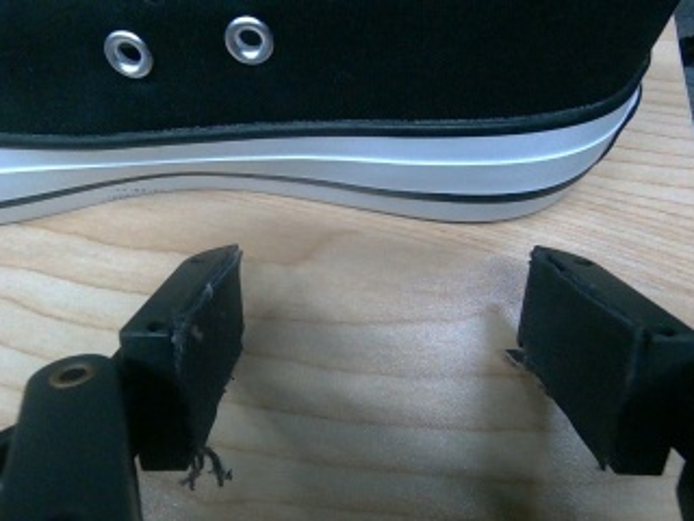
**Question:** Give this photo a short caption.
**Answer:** Gripper reaching for a black sneaker

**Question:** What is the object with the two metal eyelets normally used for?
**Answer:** It is worn on the foot to protect it when walking.

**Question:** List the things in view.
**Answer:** Black shoe, two gripper fingers, wood-grain surface

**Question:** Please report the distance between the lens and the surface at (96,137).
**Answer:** 9.8 centimeters

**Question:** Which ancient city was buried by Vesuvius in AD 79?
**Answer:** Pompeii

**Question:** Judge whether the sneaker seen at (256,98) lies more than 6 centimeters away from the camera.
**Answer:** yep

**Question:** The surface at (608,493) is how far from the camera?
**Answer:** 9.2 centimeters

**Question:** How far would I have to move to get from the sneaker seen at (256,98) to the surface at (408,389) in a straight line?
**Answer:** 6.8 centimeters

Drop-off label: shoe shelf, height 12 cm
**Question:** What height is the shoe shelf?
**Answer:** 12 cm

